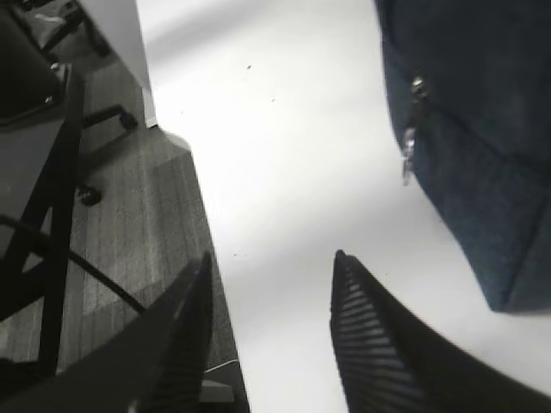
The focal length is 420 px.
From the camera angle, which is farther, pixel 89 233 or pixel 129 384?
pixel 89 233

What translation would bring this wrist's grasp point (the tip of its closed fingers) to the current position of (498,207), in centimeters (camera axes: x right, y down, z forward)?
(8.0, -1.9, 3.0)

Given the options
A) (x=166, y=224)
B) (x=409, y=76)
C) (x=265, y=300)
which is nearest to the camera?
(x=409, y=76)

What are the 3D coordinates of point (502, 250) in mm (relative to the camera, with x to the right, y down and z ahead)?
(84, 23, 160)

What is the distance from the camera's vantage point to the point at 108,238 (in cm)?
162.0

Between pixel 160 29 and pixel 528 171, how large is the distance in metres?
0.476

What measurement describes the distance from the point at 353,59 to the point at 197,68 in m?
0.163

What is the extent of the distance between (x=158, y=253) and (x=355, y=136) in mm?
1289

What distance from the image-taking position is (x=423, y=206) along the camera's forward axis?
235 mm

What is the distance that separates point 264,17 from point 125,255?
1282mm

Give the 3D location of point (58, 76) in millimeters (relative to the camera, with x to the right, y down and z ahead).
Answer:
(-230, -121, 447)

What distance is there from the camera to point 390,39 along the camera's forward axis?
163mm

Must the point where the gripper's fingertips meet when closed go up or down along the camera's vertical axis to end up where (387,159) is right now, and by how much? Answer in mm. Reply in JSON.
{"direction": "up", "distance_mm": 45}

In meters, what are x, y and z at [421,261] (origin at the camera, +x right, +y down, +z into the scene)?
(0.073, 0.036, 0.215)

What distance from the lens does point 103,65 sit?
2.450 meters

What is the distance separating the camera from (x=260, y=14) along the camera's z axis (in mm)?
448

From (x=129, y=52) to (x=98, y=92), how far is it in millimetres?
1568

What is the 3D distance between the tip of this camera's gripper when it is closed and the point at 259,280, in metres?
0.123

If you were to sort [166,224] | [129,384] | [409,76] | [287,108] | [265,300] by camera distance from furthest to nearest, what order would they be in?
[166,224], [287,108], [265,300], [409,76], [129,384]

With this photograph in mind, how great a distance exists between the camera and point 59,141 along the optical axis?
392 millimetres

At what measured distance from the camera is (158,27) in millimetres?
517

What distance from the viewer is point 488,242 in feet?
0.551

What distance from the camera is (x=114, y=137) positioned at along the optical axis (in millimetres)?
2044

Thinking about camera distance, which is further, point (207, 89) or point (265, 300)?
point (207, 89)

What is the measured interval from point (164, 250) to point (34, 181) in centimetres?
112.8

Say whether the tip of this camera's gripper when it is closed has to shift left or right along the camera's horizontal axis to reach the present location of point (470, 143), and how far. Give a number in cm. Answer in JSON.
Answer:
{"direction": "right", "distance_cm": 7.0}

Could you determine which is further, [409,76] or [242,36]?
[242,36]
